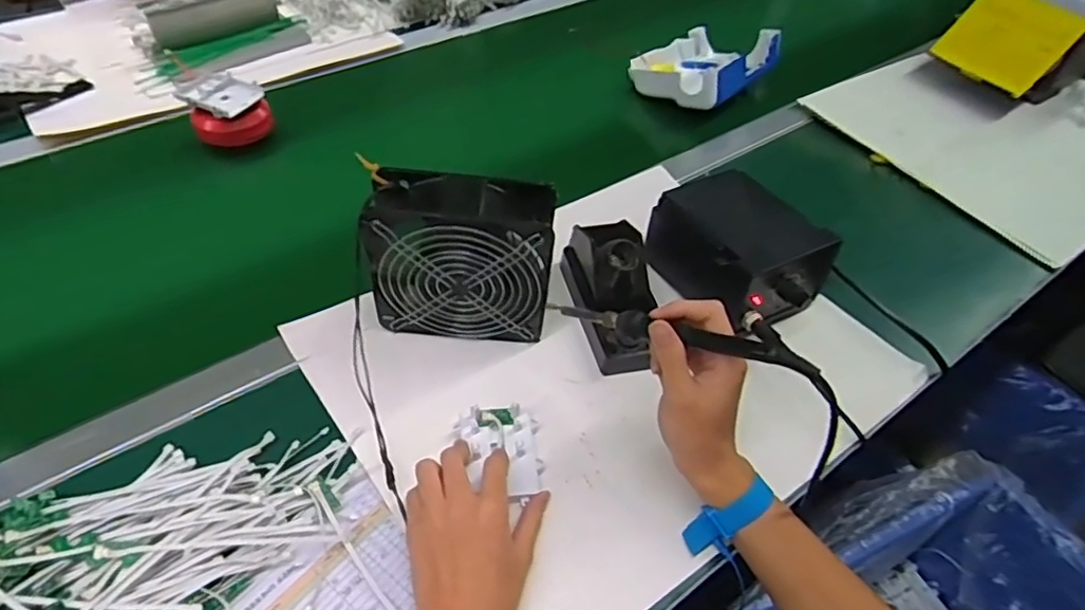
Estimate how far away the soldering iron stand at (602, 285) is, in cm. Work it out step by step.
Edges: (595, 225), (627, 373)
Real size parallel to the image plane ≈ 14.6 cm
Apparent size = √((627 − 595)² + (373 − 225)²) = 151 px
Focal length ≈ 630 px
Depth = focal length × real size ÷ apparent size = 630 × 14.6 ÷ 151 = 60.9 cm
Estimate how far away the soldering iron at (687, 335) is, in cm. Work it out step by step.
Edges: (547, 305), (811, 364)
Real size parallel to the image plane ≈ 19.6 cm
Apparent size = √((811 − 547)² + (364 − 305)²) = 271 px
Depth = focal length × real size ÷ apparent size = 630 × 19.6 ÷ 271 = 45.6 cm
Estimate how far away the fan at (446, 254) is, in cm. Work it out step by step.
Edges: (359, 242), (554, 242)
Real size parallel to the image plane ≈ 17.0 cm
Apparent size = 554 − 359 = 195 px
Depth = focal length × real size ÷ apparent size = 630 × 17.0 ÷ 195 = 54.9 cm
